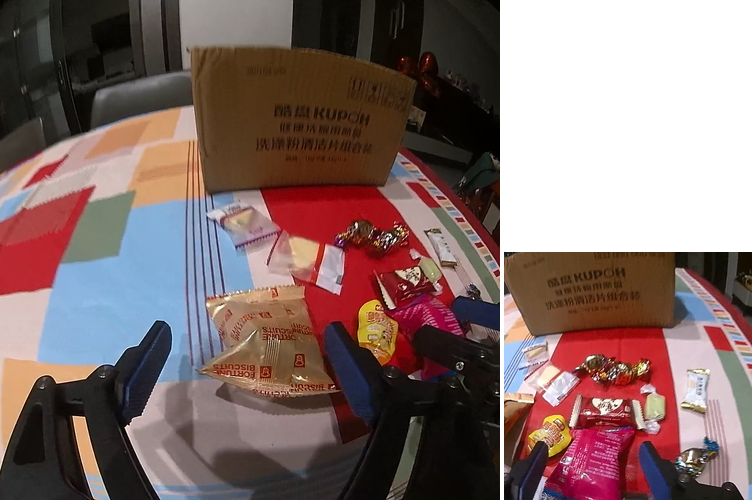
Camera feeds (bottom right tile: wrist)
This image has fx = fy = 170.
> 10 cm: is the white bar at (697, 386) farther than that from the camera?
yes
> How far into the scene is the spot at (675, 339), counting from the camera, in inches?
around 9.2 in
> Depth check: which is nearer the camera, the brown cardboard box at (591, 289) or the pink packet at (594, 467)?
the pink packet
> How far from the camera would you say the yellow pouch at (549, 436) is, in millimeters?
around 129 mm
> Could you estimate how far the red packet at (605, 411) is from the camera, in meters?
around 0.142 m
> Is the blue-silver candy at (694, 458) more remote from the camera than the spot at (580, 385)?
no
